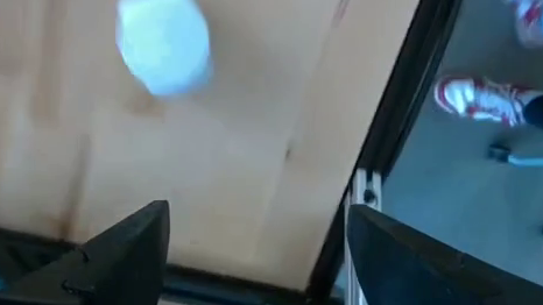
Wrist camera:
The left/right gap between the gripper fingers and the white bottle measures 4.0cm to the left.
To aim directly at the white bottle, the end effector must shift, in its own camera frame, up.
